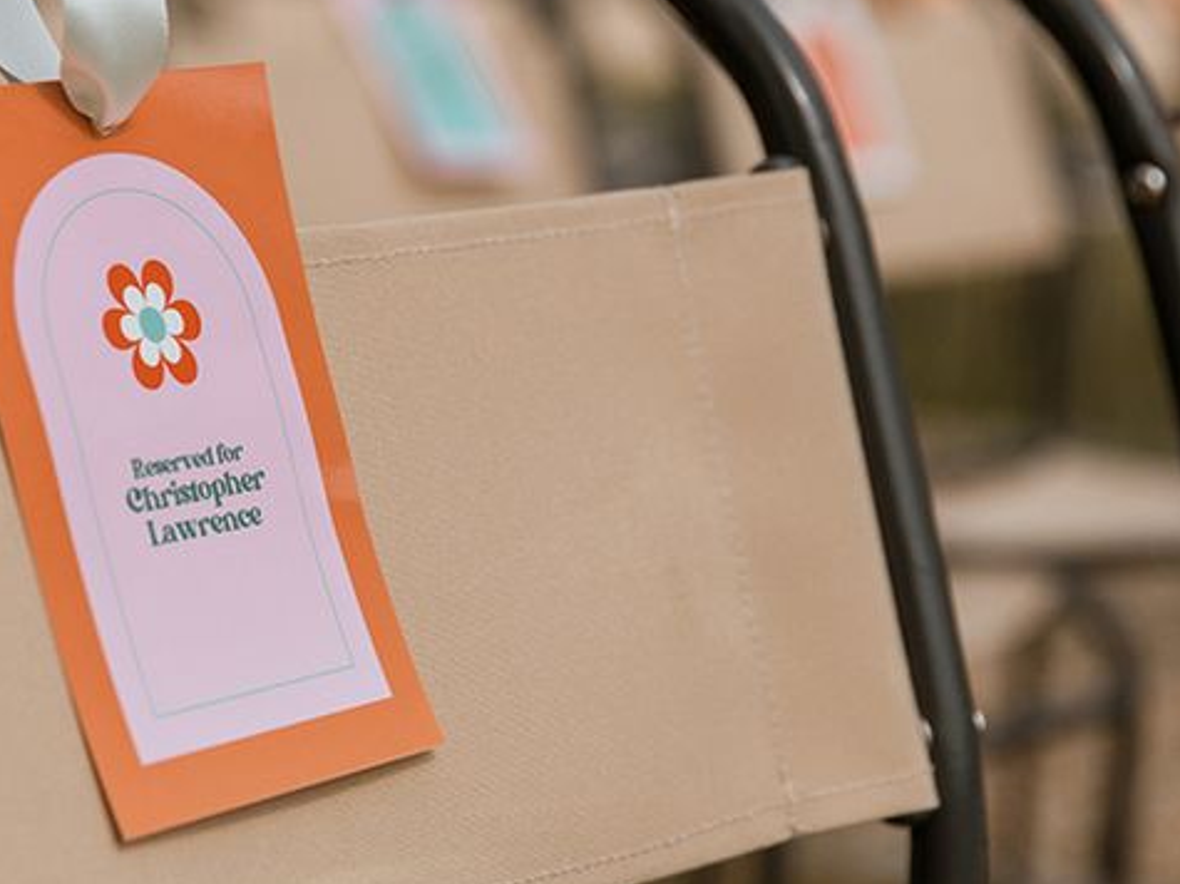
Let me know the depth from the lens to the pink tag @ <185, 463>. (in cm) 93.1 cm
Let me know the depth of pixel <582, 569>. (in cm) 98.3 cm
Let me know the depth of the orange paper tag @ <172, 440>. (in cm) 92.9 cm
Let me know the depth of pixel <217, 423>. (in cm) 93.5 cm
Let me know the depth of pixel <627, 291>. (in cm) 99.6 cm
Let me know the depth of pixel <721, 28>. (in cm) 102.9 cm
